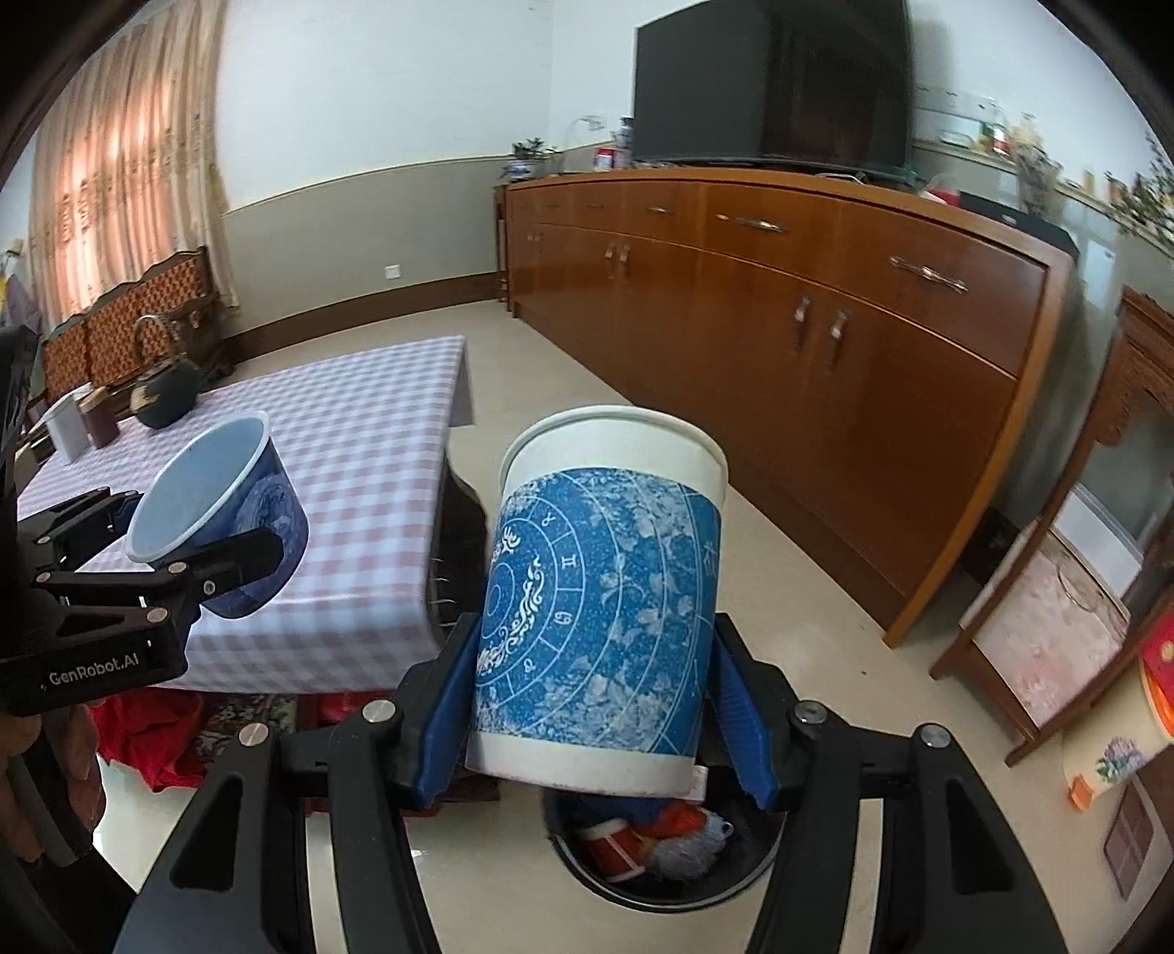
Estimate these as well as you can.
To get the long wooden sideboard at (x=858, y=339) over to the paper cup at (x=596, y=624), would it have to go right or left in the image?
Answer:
Left
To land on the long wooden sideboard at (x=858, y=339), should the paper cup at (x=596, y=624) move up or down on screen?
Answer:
Up
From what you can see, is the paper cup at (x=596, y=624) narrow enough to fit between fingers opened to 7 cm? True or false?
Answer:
True
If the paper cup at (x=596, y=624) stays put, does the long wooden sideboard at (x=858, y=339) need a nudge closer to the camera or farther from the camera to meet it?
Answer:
Closer
